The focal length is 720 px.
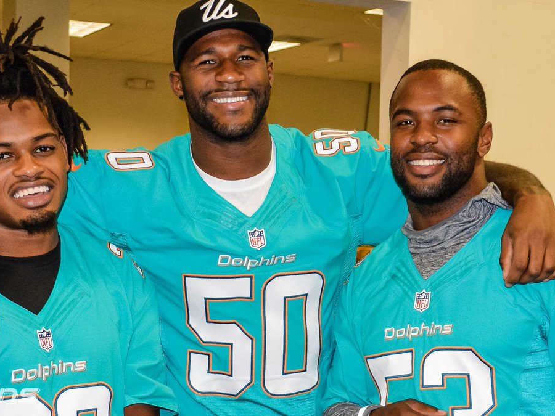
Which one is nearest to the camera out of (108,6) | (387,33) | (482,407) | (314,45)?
(482,407)

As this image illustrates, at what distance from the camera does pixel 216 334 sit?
6.16ft

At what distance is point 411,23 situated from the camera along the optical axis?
3674mm

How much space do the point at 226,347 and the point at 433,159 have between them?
0.71 metres

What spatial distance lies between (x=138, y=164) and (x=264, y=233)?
1.34 feet

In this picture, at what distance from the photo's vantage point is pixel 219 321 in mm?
1879

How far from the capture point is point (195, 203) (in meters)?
1.94

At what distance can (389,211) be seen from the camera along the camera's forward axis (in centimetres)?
206

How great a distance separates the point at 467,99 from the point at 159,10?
5357 mm

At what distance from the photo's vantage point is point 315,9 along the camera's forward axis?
256 inches

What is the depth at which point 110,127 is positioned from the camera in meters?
9.72

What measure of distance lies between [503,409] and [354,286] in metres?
0.46

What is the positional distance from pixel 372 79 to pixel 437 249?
397 inches

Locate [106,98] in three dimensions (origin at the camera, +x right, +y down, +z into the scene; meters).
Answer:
(-2.31, -1.47, 9.68)

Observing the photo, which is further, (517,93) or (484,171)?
(517,93)

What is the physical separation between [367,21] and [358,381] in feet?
18.8

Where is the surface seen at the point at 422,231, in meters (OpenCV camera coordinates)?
(0.34, 0.05, 1.71)

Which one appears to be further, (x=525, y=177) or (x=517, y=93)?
(x=517, y=93)

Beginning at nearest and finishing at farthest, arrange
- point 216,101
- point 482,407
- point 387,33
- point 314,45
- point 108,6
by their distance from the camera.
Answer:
1. point 482,407
2. point 216,101
3. point 387,33
4. point 108,6
5. point 314,45

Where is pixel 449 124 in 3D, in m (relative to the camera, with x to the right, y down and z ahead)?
(0.39, -0.19, 1.65)

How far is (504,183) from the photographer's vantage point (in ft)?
5.69

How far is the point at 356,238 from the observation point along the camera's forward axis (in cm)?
205
